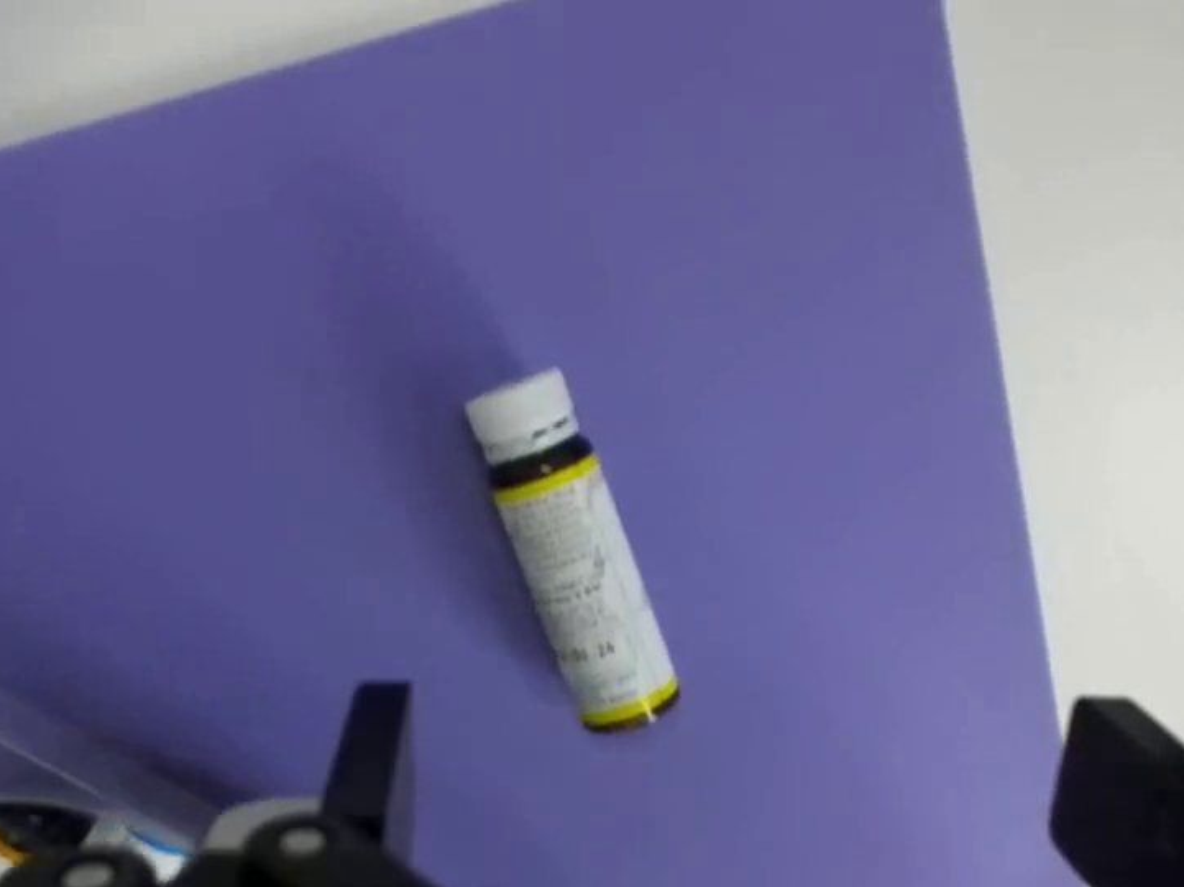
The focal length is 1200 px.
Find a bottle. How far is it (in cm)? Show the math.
Position in the image: (557, 511)
Opposite edges: (511, 386), (638, 726)
Size in pixels = √((638 − 511)² + (726 − 386)²) = 363 px
Real size ≈ 7.8 cm
Distance = focal length × real size ÷ size in pixels = 1200 × 7.8 ÷ 363 = 25.8 cm
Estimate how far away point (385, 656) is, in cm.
28.5
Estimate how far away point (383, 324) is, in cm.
26.6
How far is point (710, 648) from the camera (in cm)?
28.5
